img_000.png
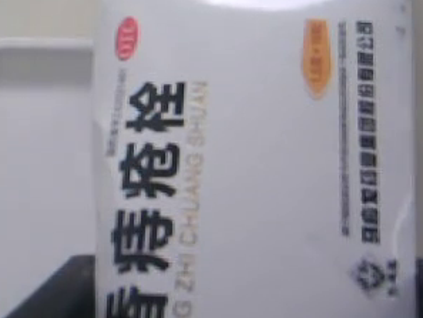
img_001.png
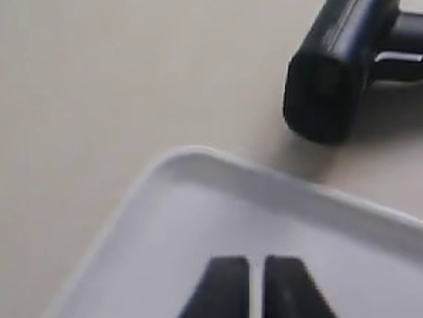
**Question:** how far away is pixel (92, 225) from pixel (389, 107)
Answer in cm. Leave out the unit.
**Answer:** 18.3

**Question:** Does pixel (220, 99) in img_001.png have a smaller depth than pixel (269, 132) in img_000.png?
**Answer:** no

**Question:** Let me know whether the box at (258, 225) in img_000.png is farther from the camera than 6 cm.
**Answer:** yes

